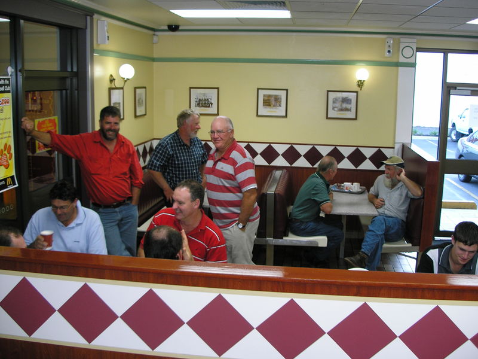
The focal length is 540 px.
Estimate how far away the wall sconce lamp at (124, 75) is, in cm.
630.5
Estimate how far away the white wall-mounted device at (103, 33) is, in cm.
559.0
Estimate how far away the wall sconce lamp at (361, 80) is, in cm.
734.8
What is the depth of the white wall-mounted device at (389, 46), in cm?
729.5
